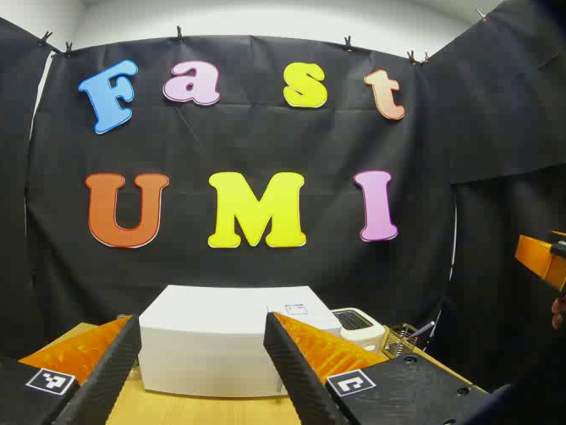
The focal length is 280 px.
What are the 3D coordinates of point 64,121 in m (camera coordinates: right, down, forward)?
(-0.796, -0.394, 0.713)

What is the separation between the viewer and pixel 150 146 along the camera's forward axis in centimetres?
83.7

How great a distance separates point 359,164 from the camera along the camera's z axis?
3.271ft

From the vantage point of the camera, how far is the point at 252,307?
0.577 metres

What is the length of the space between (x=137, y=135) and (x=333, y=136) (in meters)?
0.732

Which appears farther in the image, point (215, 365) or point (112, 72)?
point (112, 72)

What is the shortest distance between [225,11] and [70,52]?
78.7cm

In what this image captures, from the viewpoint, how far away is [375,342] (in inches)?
21.56

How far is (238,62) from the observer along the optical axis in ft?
3.042

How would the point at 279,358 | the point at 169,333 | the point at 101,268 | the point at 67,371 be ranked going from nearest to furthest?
1. the point at 67,371
2. the point at 279,358
3. the point at 169,333
4. the point at 101,268

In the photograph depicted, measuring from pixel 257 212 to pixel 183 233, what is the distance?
0.263m

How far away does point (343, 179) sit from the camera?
982mm

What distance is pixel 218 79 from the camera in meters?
0.908

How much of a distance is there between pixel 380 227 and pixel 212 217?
2.014ft

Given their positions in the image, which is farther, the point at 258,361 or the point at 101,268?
the point at 101,268

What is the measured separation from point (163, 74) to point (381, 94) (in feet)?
3.034

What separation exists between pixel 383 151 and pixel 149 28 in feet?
4.154

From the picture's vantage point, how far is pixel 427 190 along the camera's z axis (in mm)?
1023

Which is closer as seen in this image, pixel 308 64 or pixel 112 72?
pixel 112 72

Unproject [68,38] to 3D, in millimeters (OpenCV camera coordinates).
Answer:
(-1079, -1106, 821)

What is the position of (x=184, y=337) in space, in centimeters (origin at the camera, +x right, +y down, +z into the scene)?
(-16.0, 26.0, 41.7)

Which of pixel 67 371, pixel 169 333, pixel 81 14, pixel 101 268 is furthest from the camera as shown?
pixel 81 14

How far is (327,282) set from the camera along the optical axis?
3.058ft
